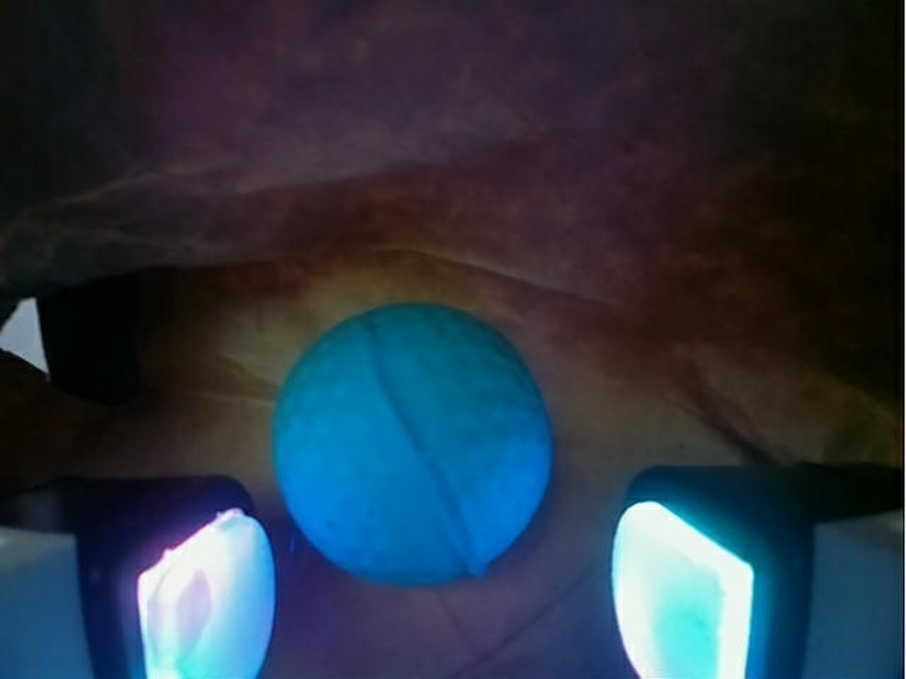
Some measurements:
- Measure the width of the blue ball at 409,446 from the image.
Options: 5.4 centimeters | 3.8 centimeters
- 3.8 centimeters
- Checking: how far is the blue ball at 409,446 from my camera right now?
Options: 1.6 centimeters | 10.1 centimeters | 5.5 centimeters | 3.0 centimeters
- 5.5 centimeters
